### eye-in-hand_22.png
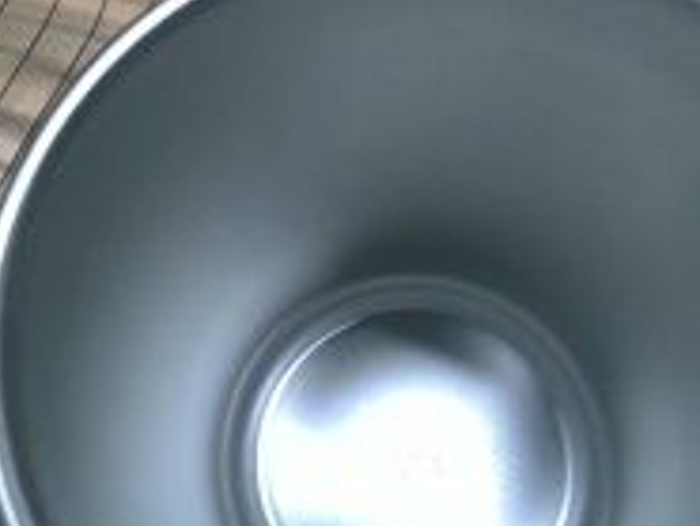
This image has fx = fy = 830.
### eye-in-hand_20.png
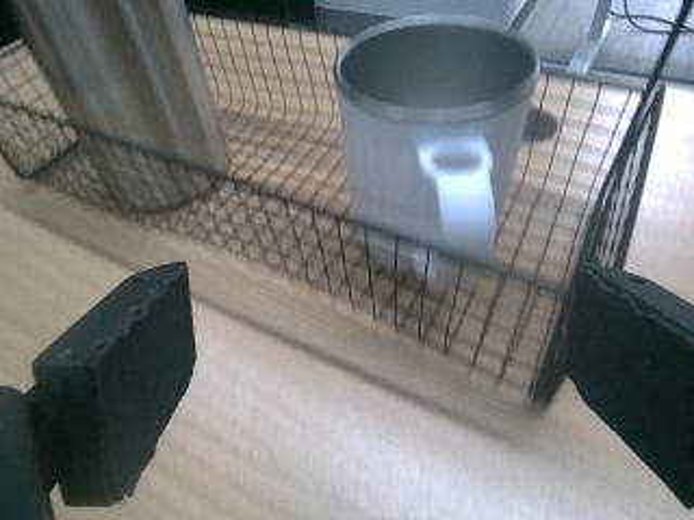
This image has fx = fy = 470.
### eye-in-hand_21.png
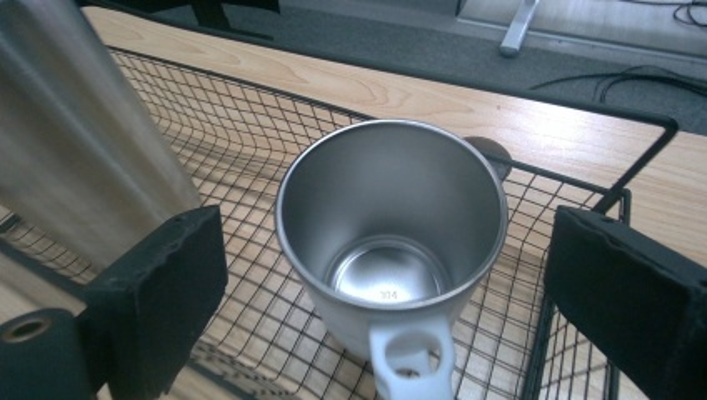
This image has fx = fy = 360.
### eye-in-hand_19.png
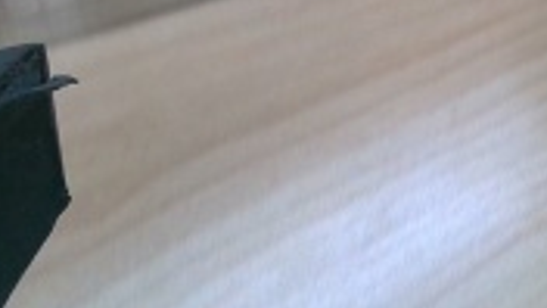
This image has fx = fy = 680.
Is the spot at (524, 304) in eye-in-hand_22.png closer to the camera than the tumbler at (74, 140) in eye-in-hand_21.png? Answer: yes
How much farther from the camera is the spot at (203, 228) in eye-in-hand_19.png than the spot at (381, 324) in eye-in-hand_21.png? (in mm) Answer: 83 millimetres
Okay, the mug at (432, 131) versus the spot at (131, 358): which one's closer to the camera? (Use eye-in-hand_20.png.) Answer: the spot at (131, 358)
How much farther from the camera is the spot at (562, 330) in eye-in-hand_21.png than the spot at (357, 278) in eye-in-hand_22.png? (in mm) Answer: 92 millimetres
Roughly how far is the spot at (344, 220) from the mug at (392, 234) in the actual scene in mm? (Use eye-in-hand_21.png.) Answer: about 32 millimetres
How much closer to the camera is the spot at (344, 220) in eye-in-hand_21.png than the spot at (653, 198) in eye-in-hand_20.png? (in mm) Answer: 86 millimetres
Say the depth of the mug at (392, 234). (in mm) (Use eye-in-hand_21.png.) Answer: about 212 millimetres
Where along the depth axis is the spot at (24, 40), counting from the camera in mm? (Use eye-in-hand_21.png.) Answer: about 141 millimetres
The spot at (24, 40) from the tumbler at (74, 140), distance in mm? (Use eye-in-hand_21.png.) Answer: about 44 millimetres
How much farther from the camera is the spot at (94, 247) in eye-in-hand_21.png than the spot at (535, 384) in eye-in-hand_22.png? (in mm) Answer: 101 millimetres
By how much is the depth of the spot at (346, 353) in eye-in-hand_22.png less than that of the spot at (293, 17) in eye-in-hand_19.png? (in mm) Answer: 137 millimetres
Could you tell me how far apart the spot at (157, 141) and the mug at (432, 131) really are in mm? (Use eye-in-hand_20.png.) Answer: about 174 millimetres
